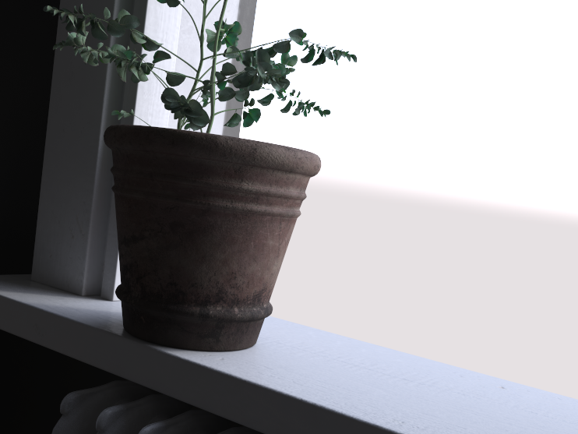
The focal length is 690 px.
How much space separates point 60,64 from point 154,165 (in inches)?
22.8

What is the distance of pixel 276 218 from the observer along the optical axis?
1.11 metres

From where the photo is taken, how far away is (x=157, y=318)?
43.1 inches

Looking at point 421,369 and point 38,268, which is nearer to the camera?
point 421,369

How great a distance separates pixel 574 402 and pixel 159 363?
2.21ft

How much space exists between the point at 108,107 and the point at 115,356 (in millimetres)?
545

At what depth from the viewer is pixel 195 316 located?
1.08 m

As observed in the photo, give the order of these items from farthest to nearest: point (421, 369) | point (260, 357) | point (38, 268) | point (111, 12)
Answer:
point (38, 268), point (111, 12), point (421, 369), point (260, 357)

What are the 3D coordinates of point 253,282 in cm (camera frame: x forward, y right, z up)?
(112, -6, -11)

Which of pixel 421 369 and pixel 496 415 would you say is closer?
pixel 496 415

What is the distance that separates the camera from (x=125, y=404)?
1.07m

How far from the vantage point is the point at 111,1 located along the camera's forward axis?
140 cm

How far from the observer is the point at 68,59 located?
1.47 meters

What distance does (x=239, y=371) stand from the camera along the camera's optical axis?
102 centimetres

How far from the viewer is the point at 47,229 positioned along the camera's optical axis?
4.90ft

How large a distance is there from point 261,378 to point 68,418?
1.11ft

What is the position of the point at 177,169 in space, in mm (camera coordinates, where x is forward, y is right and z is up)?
(1041, -167, 71)

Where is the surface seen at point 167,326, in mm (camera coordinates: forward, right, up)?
(1092, -194, -174)

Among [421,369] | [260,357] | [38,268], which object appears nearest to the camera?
[260,357]

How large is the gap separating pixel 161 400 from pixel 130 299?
0.59ft

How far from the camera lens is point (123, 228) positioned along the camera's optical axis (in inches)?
44.1

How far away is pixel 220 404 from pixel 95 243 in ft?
1.88

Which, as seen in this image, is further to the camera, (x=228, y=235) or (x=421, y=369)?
(x=421, y=369)
